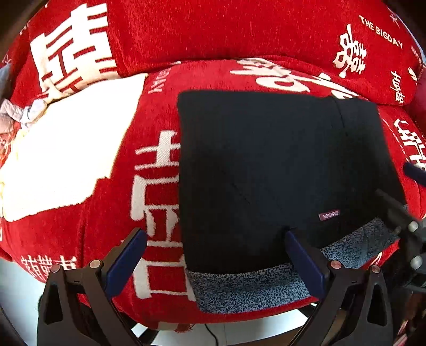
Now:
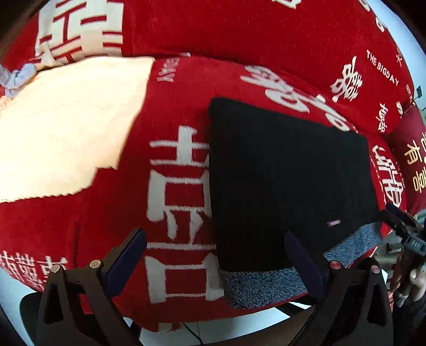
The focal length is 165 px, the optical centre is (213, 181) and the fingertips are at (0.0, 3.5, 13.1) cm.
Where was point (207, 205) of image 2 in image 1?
[179, 202]
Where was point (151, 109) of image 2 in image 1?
[138, 120]
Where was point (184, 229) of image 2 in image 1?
[161, 227]
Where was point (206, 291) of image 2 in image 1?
[187, 290]
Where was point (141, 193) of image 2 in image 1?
[127, 196]
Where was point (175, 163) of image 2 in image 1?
[154, 166]
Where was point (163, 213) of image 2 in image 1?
[143, 212]
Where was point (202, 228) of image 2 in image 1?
[177, 225]
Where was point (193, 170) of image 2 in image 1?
[169, 170]
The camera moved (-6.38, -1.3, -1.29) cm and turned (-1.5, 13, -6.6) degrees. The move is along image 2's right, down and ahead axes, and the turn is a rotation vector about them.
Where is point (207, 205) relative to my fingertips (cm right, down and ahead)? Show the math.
In image 1: (179, 202)
Lens distortion: small
With the camera's turn undone = (179, 202) rotated by (1.5, -13, 6.6) degrees = (135, 192)
Shift in x = 135 - 207 = -72 px
Pixels from centre = 135 - 213 = -78 px
Depth = (focal length × move right - pixels from centre × move ahead) / shift = (165 × (-6.38) - (-78) × (-1.29)) / (-72) = (-1052.7 - 100.62) / (-72) = -1153.32 / (-72) = 16.0 cm
Right of the camera = (x - centre x) × depth / focal length = (207 - 213) × 16.0 / 165 = -0.6 cm
Down from the camera = (y - centre y) × depth / focal length = (205 - 181) × 16.0 / 165 = 2.3 cm
Offset = (right, down, depth) - fingertips = (-0.6, 2.3, 16.0) - (0.0, 3.5, 13.1) = (-0.6, -1.2, 2.9) cm
Is that point where the fingertips would close? no
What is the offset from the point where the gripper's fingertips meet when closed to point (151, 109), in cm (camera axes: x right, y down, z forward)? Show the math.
In image 1: (138, 120)
Lens distortion: large, but it has little effect on this depth
With the camera's turn undone = (138, 120) rotated by (1.5, -13, 6.6) degrees = (95, 94)
Shift in x = 95 - 151 = -56 px
Pixels from centre = 95 - 213 = -118 px
Depth = (focal length × move right - pixels from centre × move ahead) / shift = (165 × (-6.38) - (-118) × (-1.29)) / (-56) = (-1052.7 - 152.22) / (-56) = -1204.92 / (-56) = 21.5 cm
Right of the camera ≈ -9.2 cm
Down from the camera ≈ -10.8 cm
Offset = (right, down, depth) - fingertips = (-9.2, -10.8, 21.5) - (0.0, 3.5, 13.1) = (-9.2, -14.3, 8.4) cm
Is that point where the fingertips would close? no
